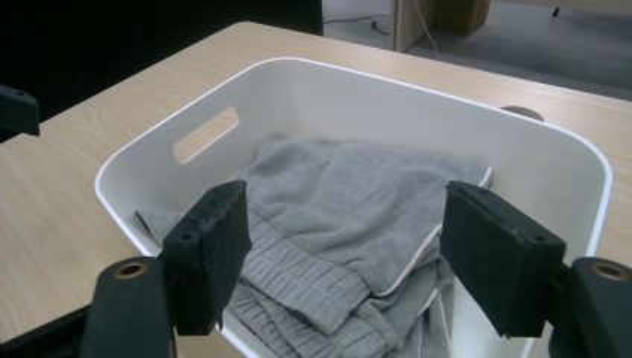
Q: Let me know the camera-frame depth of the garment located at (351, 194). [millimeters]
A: 266 mm.
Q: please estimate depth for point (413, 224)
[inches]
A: 8.6 in.
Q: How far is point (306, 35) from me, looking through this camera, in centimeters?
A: 56.7 cm.
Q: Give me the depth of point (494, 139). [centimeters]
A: 22.6 cm.
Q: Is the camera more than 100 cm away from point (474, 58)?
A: Yes.
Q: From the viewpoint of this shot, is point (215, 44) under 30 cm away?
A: No.
